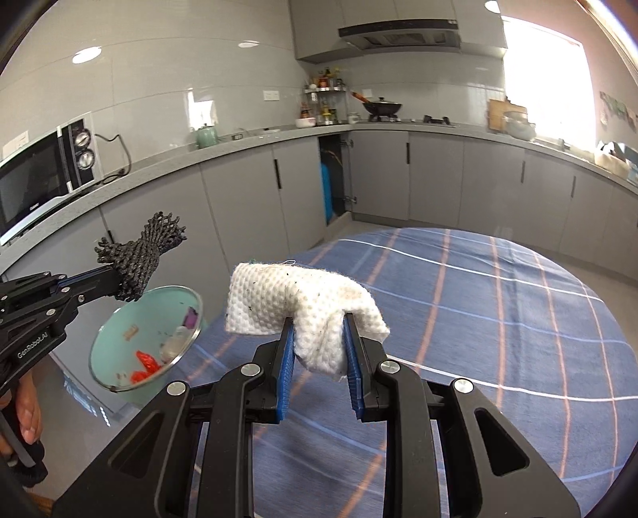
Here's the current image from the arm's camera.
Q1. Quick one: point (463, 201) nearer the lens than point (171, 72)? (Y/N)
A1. N.

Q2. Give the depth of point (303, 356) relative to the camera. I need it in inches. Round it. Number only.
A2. 4

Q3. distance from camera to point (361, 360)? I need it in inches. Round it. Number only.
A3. 3

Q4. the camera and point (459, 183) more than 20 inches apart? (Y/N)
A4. Y.

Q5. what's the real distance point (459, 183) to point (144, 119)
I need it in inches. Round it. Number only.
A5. 77

